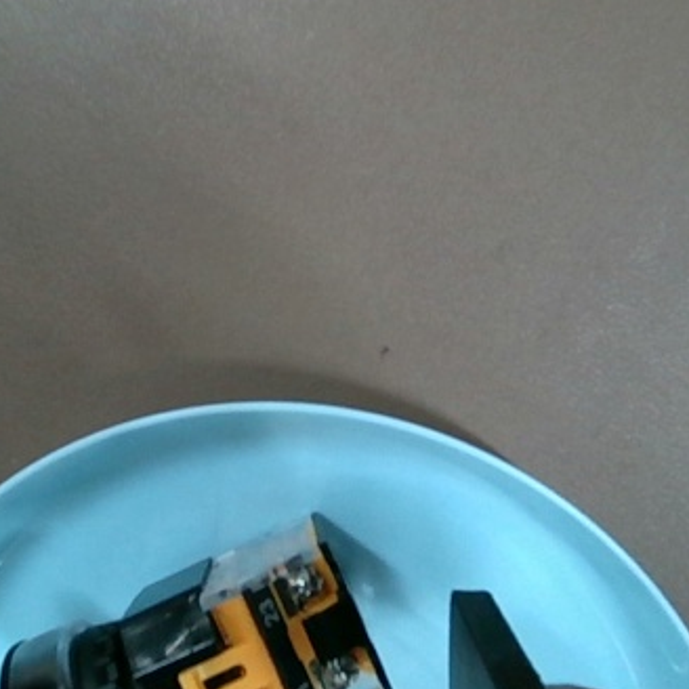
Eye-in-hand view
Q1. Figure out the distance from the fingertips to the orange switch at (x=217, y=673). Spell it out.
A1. Two centimetres

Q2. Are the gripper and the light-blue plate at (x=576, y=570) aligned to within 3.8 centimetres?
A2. Nope

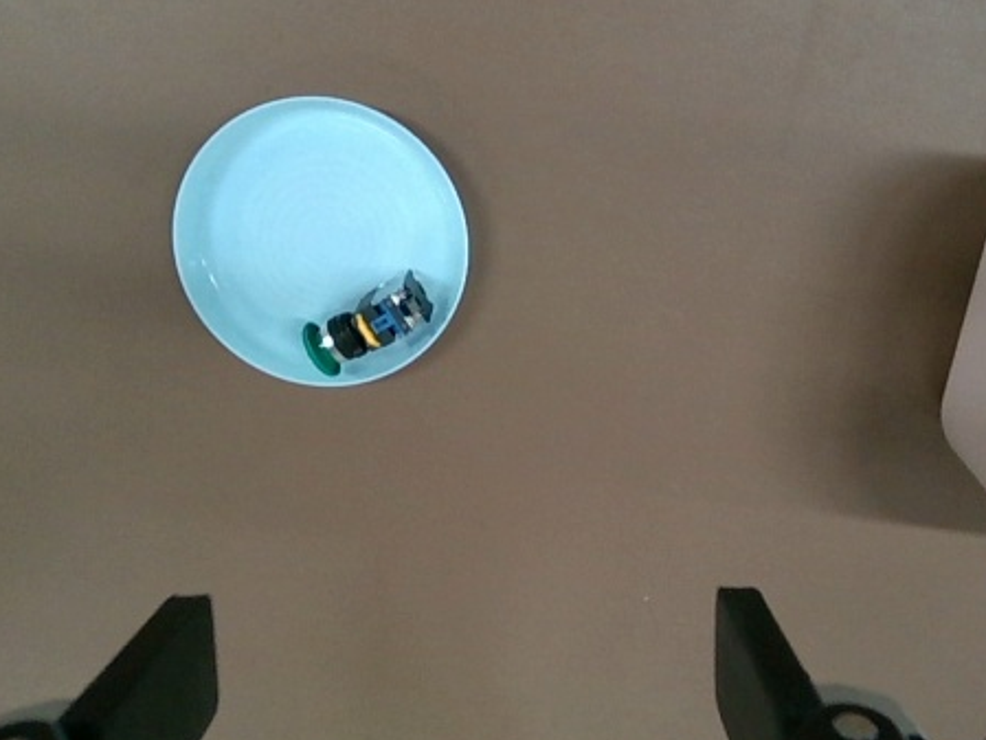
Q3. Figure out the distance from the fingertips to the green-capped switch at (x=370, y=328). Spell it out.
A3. Thirty-seven centimetres

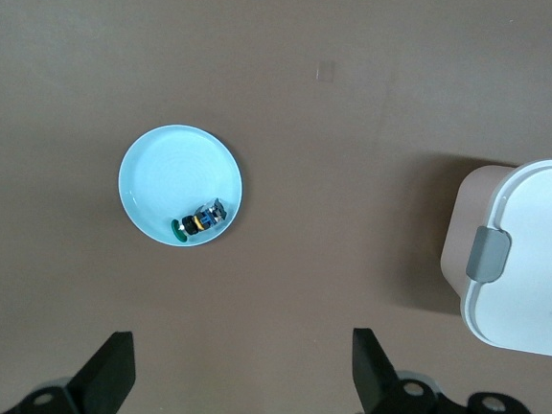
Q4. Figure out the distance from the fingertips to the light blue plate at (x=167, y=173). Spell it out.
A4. Forty-four centimetres

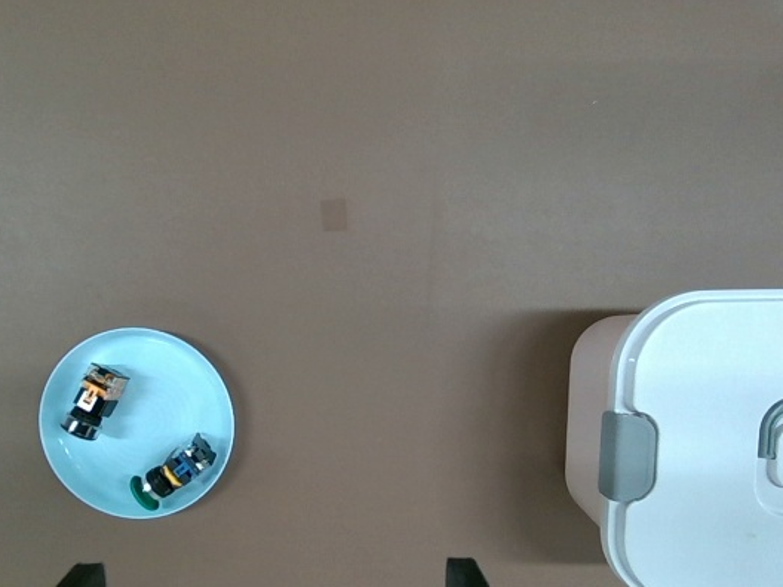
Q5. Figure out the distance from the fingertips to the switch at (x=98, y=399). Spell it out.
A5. Forty-one centimetres

